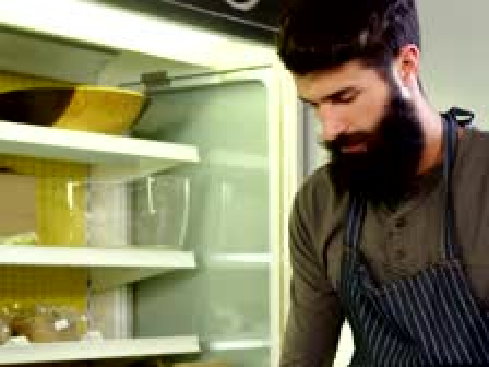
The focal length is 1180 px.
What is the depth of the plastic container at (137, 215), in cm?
360.5
